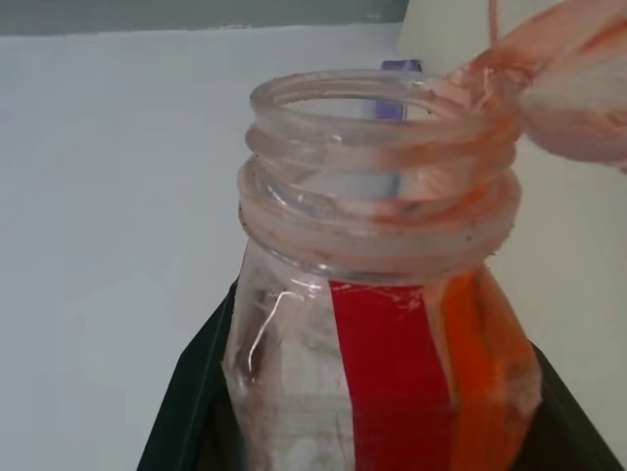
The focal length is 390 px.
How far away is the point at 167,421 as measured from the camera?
5.9cm

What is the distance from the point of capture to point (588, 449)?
0.199 ft

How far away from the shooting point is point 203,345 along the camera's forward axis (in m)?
0.072

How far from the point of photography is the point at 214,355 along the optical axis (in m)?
0.069

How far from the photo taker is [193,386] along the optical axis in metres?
0.064

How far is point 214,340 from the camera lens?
71 mm

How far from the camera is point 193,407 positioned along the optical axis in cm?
6.0

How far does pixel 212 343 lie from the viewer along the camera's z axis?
2.83 inches
